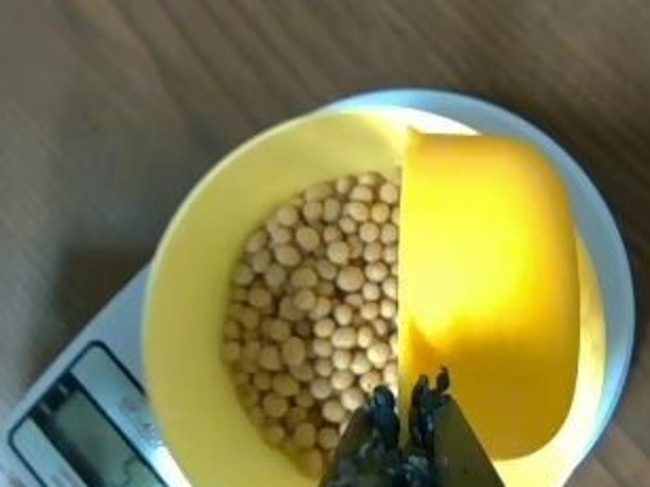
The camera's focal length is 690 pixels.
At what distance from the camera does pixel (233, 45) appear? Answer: 27.9 cm
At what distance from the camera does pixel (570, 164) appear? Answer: 21.9 cm
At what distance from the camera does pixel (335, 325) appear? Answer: 21.0 cm
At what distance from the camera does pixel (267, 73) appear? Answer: 27.5 cm
